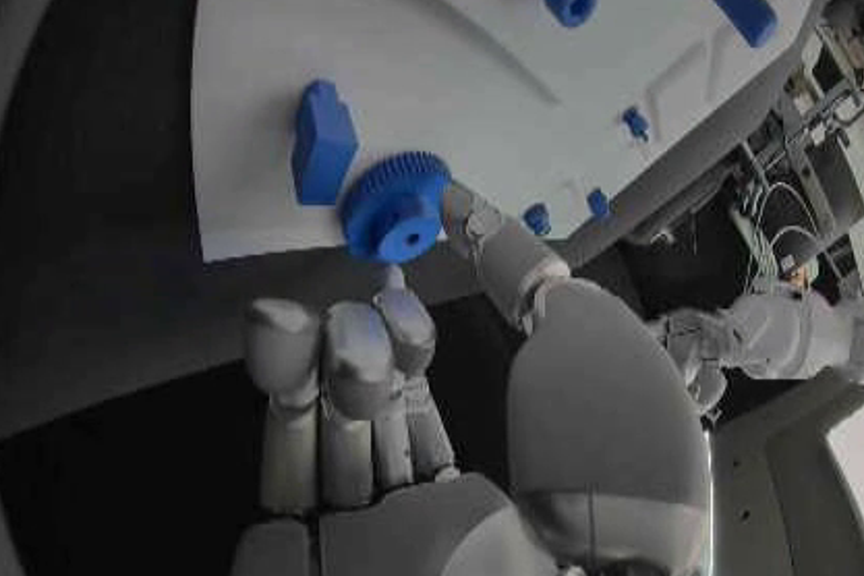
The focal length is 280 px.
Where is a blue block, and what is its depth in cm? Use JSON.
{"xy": [326, 139], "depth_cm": 6.0}
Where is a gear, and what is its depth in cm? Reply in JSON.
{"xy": [394, 212], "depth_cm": 12.3}
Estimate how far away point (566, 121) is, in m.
0.144
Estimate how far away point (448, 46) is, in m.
0.081
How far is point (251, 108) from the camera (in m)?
0.065
